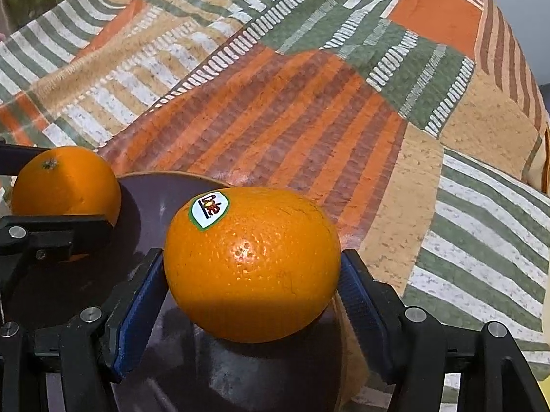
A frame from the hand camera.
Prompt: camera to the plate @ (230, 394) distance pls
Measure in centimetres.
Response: About 11.0 cm

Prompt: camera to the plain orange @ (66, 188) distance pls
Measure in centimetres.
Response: About 11.8 cm

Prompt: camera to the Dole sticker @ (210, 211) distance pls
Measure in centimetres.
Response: About 9.3 cm

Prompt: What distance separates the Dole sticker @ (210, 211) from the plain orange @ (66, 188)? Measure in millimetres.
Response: About 75 mm

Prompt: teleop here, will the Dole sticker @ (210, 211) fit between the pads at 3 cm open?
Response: Yep

